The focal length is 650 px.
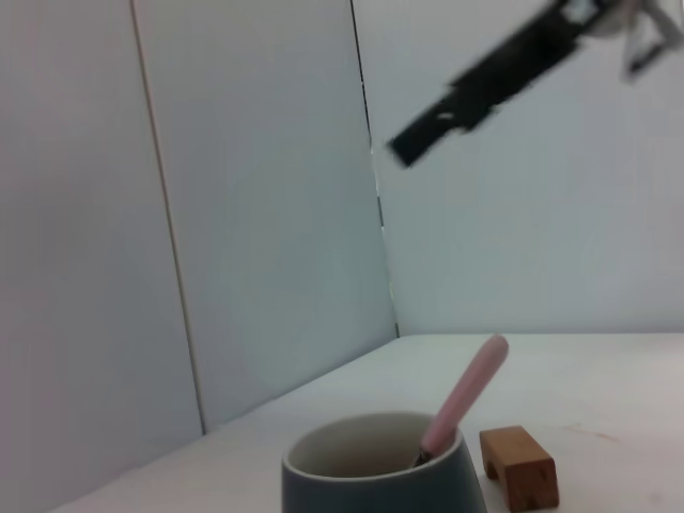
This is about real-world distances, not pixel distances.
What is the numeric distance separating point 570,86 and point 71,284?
57.9 cm

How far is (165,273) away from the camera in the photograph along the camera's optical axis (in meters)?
0.608

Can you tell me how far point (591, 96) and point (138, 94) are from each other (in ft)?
1.623

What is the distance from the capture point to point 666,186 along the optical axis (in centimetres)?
71.9

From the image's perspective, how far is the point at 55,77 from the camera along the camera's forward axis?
0.532 m

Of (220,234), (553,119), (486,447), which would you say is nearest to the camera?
(486,447)

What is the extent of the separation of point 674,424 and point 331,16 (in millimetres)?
642

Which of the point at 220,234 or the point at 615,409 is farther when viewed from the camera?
the point at 220,234

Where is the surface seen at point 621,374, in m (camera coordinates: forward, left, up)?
(0.618, -0.269, -0.109)

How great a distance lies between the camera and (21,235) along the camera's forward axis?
0.499 m

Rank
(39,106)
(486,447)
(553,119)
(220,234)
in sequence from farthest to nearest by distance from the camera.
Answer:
(553,119)
(220,234)
(39,106)
(486,447)

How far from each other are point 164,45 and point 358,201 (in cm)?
35.3

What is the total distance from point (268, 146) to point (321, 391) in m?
0.283

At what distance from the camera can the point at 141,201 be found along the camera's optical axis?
1.943ft

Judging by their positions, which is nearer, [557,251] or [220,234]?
[220,234]

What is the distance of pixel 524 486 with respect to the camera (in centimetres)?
38.3

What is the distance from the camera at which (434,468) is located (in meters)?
0.250

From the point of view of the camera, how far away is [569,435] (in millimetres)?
489

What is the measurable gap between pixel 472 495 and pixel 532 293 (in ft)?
1.977

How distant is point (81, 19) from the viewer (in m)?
0.556

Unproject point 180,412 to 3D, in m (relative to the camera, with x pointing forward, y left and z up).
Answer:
(0.612, 0.145, -0.143)

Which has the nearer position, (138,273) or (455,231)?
(138,273)

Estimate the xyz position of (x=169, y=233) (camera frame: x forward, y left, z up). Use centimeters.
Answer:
(61.7, 15.6, 2.4)
